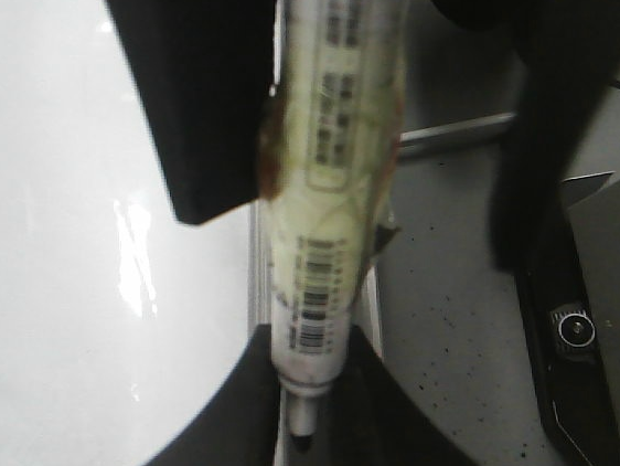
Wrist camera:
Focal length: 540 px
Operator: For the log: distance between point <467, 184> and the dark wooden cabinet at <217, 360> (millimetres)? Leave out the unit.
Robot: not in frame
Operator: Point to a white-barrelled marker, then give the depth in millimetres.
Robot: <329, 187>, 70mm
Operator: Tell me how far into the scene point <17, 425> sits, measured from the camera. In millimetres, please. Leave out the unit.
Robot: 218
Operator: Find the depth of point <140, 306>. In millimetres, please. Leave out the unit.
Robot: 254
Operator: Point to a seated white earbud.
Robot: not visible
